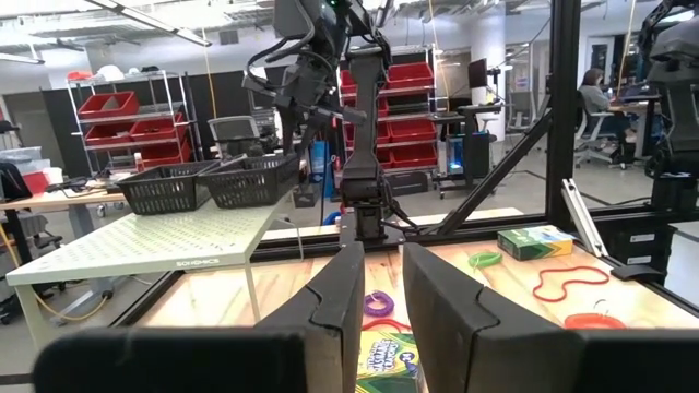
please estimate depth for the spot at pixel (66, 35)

I'd estimate 431.0 cm.

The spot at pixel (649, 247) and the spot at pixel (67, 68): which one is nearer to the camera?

The spot at pixel (649, 247), it seems.

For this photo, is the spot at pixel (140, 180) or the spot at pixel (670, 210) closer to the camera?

That's the spot at pixel (140, 180).

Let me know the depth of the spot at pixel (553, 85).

The depth is 61.5 cm.

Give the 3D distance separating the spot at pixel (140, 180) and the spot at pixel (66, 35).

537.2 cm or so.

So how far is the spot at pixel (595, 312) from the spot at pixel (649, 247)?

36.7 cm or so.

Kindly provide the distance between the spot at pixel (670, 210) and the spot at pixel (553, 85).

My estimate is 35.2 cm.

